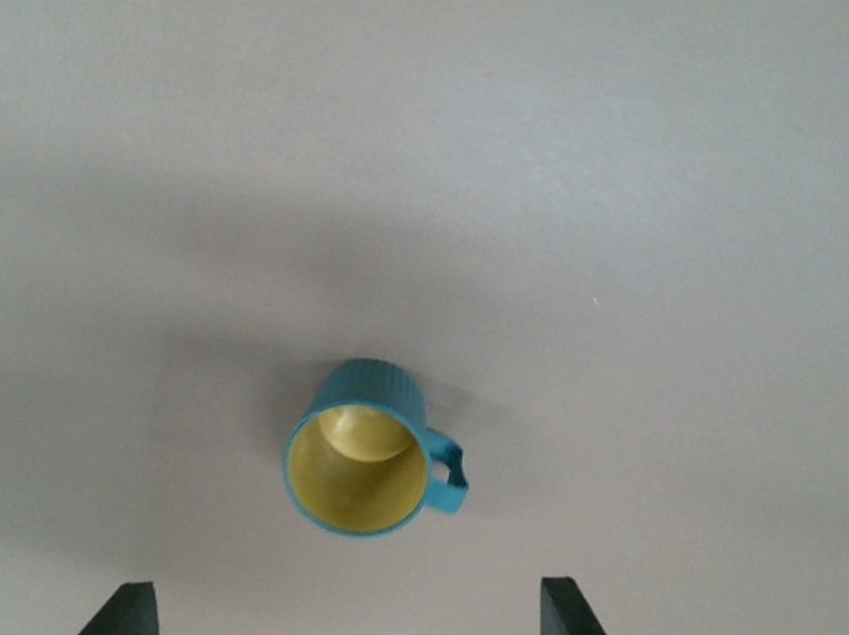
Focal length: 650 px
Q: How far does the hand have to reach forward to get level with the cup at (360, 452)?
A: 27.6 centimeters.
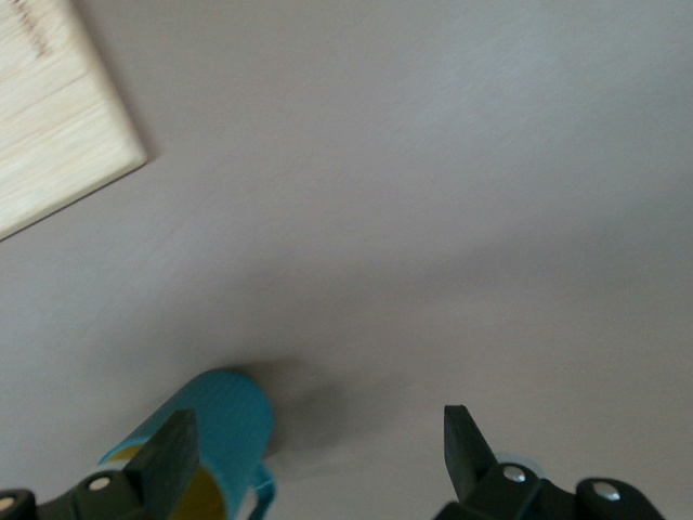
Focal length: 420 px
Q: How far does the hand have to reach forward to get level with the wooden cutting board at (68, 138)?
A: 13.0 centimeters.
